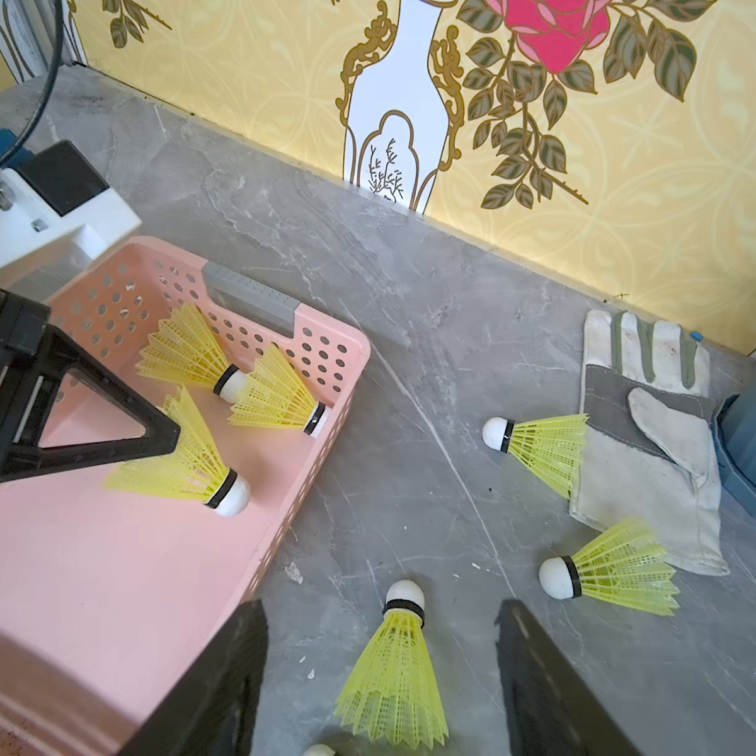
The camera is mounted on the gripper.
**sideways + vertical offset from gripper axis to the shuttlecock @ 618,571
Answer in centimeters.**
right: 16.6 centimeters; down: 15.1 centimeters

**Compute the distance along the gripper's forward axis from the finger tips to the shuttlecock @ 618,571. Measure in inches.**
5.8 inches

